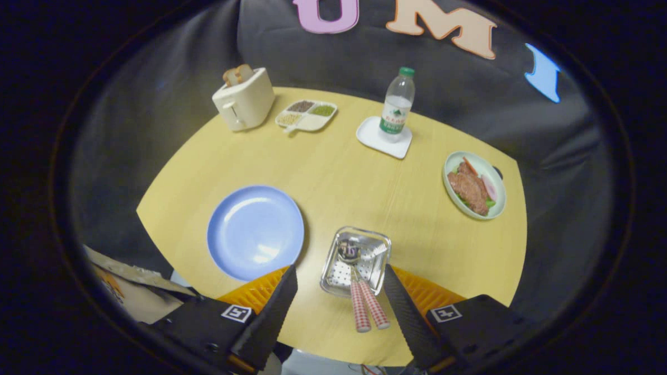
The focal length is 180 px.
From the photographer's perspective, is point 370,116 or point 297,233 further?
point 370,116

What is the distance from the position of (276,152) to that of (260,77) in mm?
291

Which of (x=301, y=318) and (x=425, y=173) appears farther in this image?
(x=425, y=173)

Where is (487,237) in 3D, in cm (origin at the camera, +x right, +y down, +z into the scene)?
(34.8, 12.4, 29.0)

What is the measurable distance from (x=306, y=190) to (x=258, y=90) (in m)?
0.38

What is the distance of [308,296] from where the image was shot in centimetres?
27.0

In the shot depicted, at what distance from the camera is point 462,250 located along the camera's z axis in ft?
0.94

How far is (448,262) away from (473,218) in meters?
0.13

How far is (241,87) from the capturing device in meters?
0.37

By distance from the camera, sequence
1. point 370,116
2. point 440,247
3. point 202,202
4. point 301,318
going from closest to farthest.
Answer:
point 301,318, point 440,247, point 202,202, point 370,116

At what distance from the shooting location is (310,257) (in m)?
0.31

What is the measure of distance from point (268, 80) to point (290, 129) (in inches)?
10.62

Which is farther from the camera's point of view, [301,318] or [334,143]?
[334,143]

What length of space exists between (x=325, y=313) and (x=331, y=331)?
4.5 centimetres

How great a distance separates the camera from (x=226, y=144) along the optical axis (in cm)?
48.4

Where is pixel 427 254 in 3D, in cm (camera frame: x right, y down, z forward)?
(17.8, 14.4, 29.5)

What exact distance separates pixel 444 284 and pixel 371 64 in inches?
28.92

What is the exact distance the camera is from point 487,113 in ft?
1.29

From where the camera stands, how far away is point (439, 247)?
0.30 m

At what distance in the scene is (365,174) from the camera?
1.301 feet

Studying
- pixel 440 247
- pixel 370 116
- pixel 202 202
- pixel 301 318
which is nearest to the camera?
pixel 301 318

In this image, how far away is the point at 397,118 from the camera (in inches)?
14.33

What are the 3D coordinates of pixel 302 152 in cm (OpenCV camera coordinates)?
(-7.6, -9.8, 43.9)
